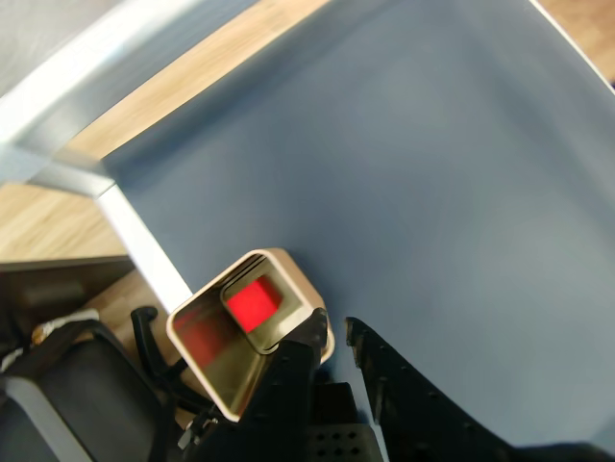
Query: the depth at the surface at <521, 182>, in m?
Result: 0.201
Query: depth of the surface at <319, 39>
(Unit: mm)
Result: 200
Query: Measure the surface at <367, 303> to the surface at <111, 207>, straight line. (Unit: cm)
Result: 24.0
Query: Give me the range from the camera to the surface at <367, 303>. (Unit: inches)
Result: 8.5
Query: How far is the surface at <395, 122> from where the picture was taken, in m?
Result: 0.206
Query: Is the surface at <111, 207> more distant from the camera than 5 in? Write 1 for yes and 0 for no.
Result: 1
